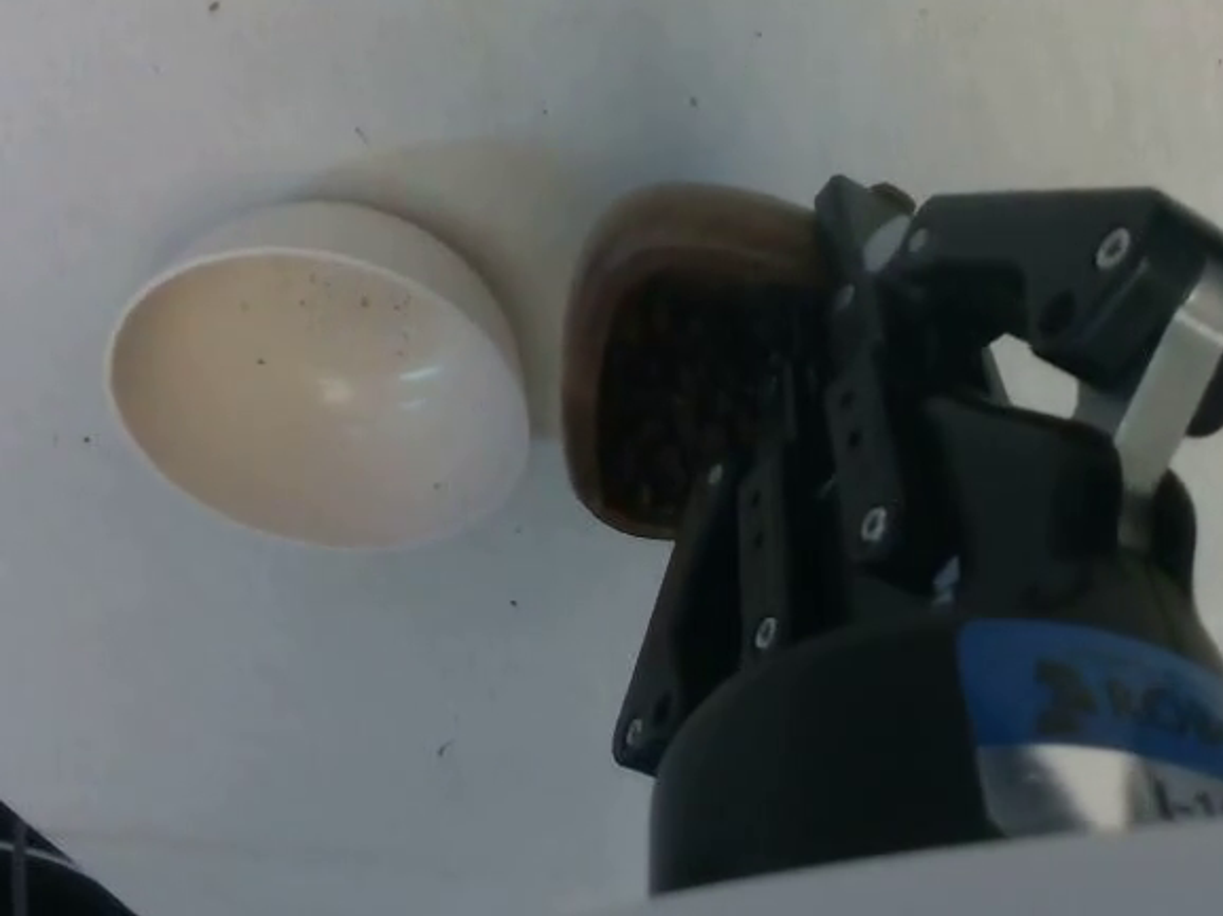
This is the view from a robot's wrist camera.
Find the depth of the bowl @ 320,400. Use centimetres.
42.4cm

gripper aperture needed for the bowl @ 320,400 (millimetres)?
115mm

